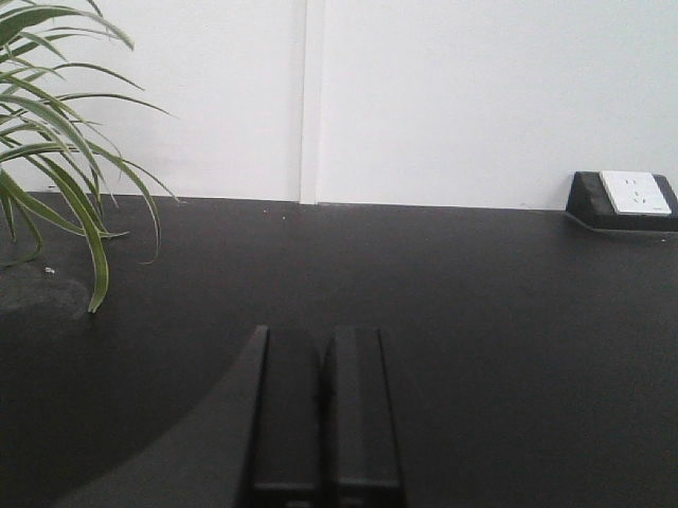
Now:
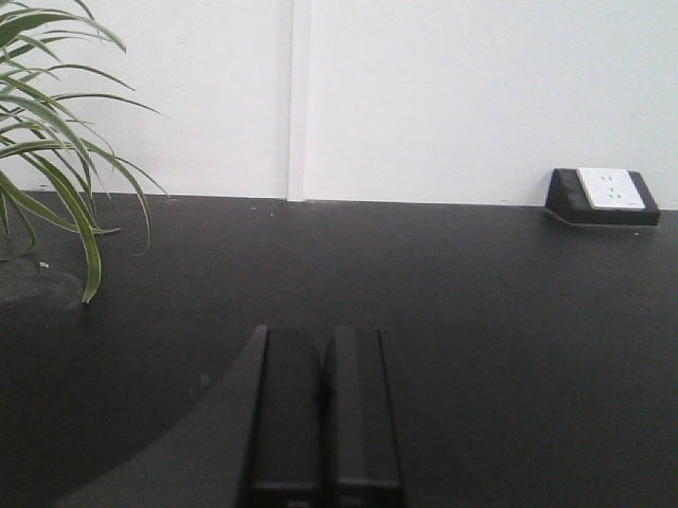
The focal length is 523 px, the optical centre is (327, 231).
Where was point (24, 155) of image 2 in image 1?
[30, 157]
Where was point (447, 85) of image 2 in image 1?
[465, 84]
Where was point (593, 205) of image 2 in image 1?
[617, 210]
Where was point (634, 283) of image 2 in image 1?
[664, 292]
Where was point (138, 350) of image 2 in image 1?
[146, 363]
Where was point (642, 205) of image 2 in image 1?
[668, 210]
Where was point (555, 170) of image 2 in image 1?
[577, 173]
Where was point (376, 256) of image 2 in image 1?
[393, 262]
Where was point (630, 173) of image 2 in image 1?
[655, 176]
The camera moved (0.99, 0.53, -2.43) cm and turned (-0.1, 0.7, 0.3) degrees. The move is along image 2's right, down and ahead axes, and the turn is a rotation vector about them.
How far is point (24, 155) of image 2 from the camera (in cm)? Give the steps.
In image 1: (30, 157)
Lens distortion: small
Without the rotation = (30, 157) rotated by (0.1, -0.7, -0.3) degrees = (21, 157)
Disparity in x = 21 - 24 = -3 px, too small to triangulate
Depth ≈ 50.0 cm
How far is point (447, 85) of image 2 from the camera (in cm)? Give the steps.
In image 1: (465, 84)
Lens distortion: small
Without the rotation = (465, 84) rotated by (0.1, -0.7, -0.3) degrees = (457, 83)
Disparity in x = 457 - 447 = 10 px
Pixels from centre = 457 - 327 = 130 px
Depth = (focal length × move right - pixels from centre × move ahead) / disparity = (523 × 0.99 - 130 × (-2.43)) / 10 = (517.77 - (-315.9)) / 10 = 833.67 / 10 = 83.4 cm
